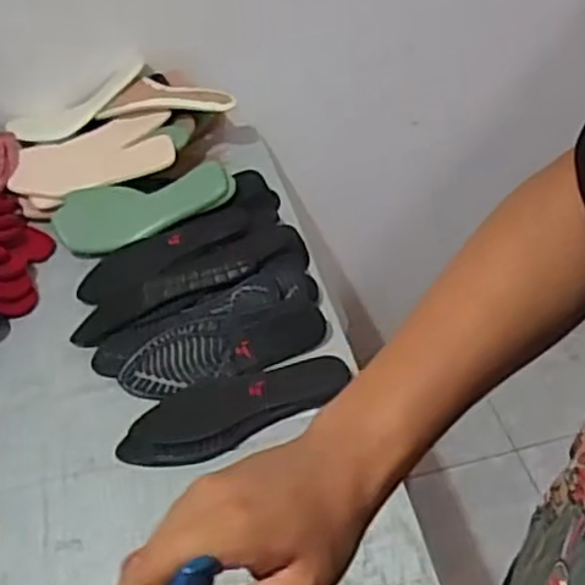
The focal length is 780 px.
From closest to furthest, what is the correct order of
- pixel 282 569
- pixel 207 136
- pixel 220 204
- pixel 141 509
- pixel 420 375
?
pixel 282 569, pixel 420 375, pixel 141 509, pixel 220 204, pixel 207 136

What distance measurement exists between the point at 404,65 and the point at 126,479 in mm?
956

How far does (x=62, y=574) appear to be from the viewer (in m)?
0.779

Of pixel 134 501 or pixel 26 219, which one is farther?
pixel 26 219

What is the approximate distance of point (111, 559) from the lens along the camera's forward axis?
0.790m

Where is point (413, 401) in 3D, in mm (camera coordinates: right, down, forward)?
(64, 58, 412)

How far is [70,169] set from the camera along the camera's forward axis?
1.119 metres

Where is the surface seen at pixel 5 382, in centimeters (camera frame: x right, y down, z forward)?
(-34.8, 10.9, 94.6)

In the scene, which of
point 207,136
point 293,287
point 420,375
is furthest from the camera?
point 207,136

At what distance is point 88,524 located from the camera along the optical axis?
0.809 meters

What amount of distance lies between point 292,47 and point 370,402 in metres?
0.991

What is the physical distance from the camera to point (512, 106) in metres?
1.656

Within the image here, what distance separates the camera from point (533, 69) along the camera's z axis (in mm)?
1598

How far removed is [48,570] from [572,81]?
1.418 m

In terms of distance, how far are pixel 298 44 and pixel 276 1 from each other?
11.7cm

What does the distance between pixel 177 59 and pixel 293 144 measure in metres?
0.299

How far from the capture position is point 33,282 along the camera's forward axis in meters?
1.064

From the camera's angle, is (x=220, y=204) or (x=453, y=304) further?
(x=220, y=204)

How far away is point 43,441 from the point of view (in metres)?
0.883

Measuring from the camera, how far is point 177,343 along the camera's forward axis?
36.53 inches

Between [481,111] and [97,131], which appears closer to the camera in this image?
[97,131]

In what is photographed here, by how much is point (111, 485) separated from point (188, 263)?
311 mm

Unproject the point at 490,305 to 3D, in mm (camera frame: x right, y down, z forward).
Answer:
(111, 7, 434)
